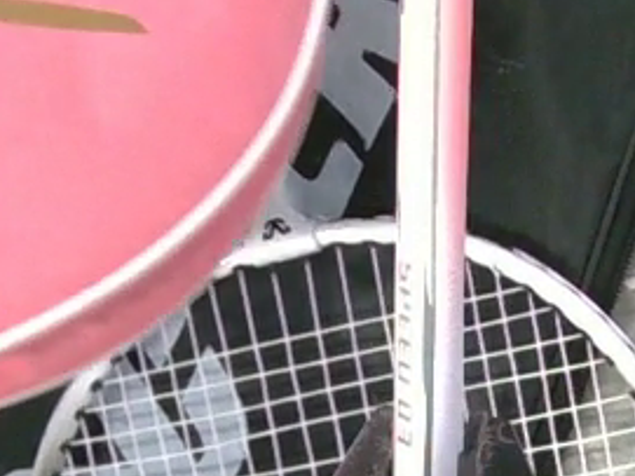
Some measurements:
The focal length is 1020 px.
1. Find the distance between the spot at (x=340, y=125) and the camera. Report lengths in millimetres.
Roughly 310 mm.
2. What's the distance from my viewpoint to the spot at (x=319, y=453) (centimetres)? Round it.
Roughly 30 cm.
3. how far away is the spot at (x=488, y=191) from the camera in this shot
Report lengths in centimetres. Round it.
Roughly 29 cm.
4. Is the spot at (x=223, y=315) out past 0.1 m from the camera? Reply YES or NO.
YES.
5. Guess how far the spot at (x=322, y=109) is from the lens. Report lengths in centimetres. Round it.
Roughly 31 cm.
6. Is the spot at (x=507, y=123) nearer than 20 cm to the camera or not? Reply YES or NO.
NO.
